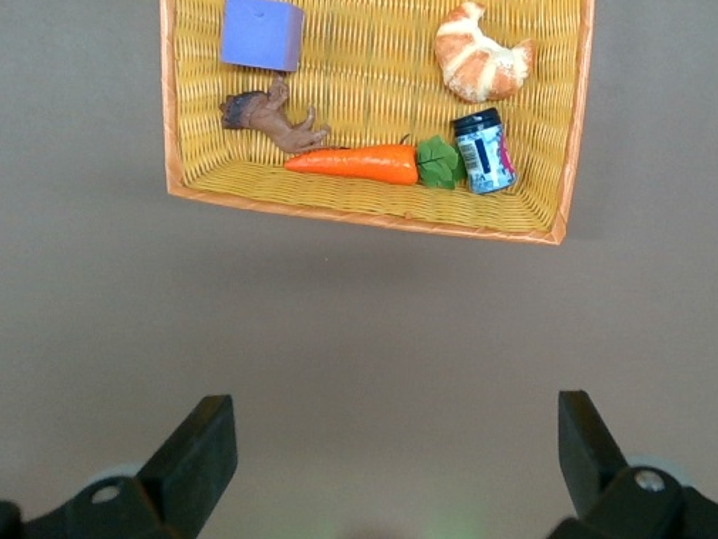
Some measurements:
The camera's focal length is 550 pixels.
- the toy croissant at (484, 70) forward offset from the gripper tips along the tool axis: 37.7 centimeters
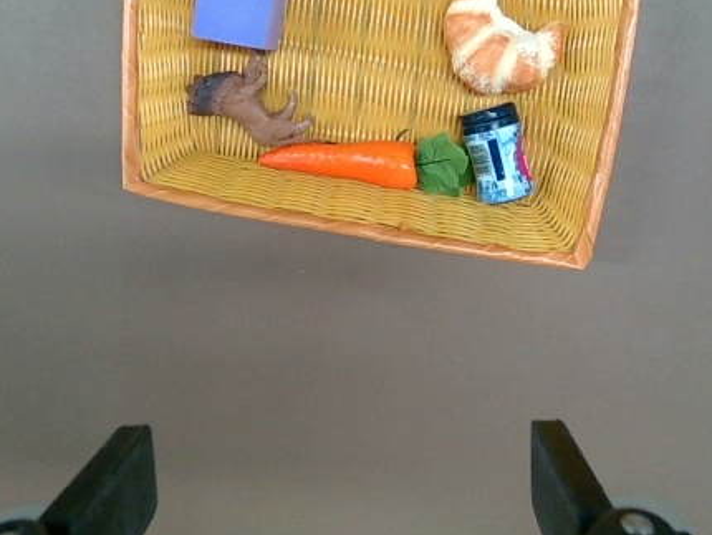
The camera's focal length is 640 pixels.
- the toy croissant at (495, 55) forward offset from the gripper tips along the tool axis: 36.4 centimeters
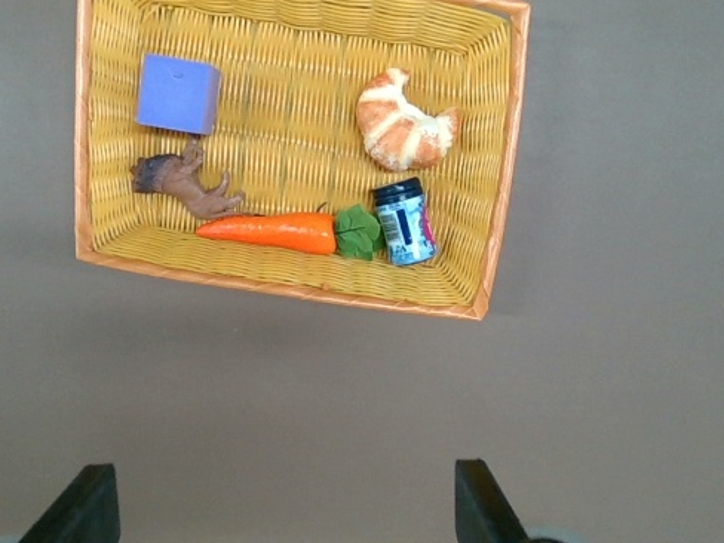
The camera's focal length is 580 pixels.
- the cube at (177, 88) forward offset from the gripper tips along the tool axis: 37.6 centimeters
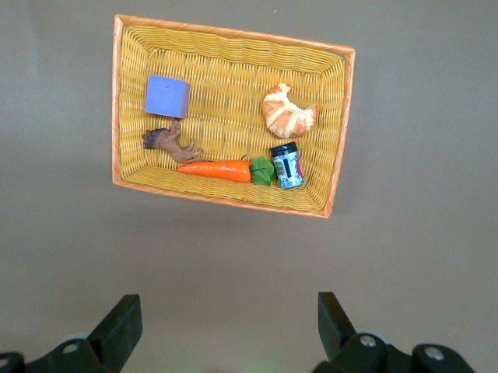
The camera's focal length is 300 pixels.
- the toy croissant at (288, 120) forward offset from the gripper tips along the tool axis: 37.3 centimeters
